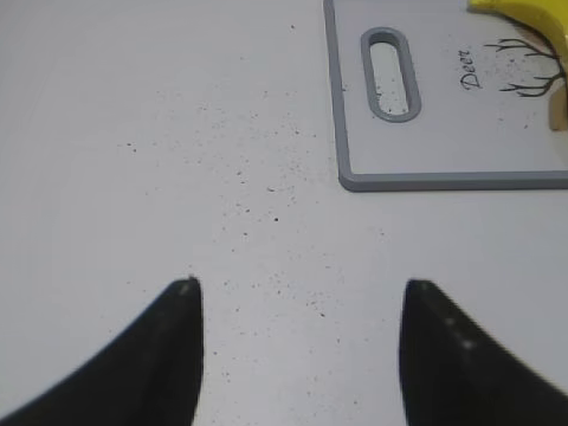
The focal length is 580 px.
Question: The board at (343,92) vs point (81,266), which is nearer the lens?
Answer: point (81,266)

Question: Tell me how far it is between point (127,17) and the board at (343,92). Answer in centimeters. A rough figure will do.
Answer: ~22 centimeters

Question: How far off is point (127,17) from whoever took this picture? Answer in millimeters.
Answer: ~518 millimeters

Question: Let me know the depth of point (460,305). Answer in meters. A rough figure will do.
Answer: ~0.36 meters

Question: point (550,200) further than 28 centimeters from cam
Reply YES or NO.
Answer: YES

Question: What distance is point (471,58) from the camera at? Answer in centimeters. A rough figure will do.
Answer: ~47 centimeters

